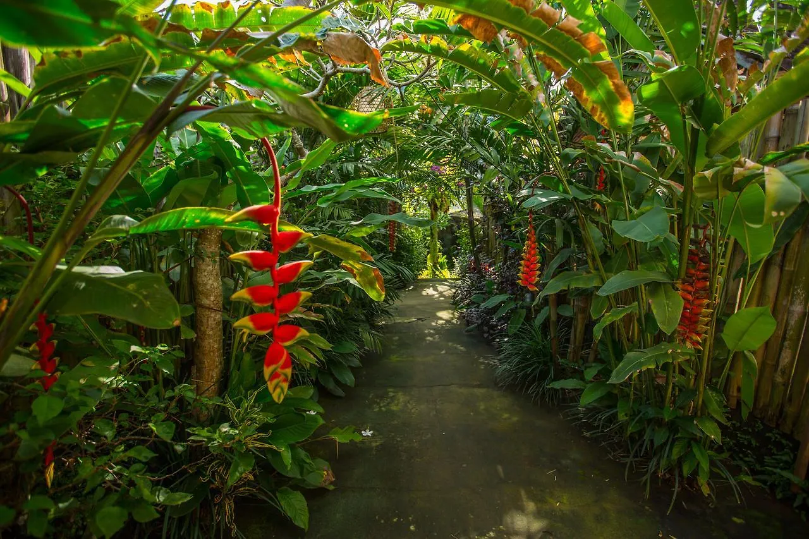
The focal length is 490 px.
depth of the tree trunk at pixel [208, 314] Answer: 2.19 m.
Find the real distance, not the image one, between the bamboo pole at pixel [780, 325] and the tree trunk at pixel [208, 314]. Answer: 2.94 m.
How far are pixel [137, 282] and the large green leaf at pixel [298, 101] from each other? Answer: 0.66 m.
